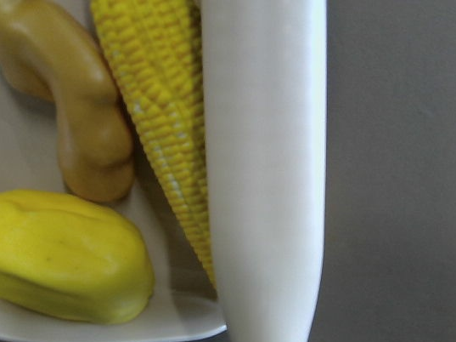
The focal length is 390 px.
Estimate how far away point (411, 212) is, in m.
0.216
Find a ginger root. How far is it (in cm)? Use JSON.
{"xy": [87, 111], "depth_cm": 16.6}
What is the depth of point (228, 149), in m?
0.111
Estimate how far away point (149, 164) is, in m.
0.205
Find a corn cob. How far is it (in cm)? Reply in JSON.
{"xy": [162, 128], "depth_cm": 13.8}
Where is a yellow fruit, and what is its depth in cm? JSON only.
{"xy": [56, 254], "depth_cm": 17.6}
